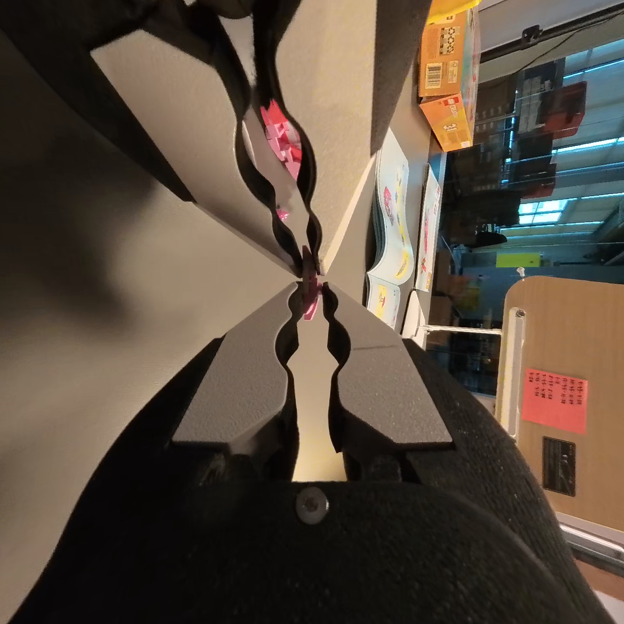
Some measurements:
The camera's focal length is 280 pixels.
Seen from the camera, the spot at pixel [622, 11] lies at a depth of 0.64m.
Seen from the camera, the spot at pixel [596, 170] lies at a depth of 4.60m.
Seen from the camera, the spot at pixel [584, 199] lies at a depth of 4.83m.
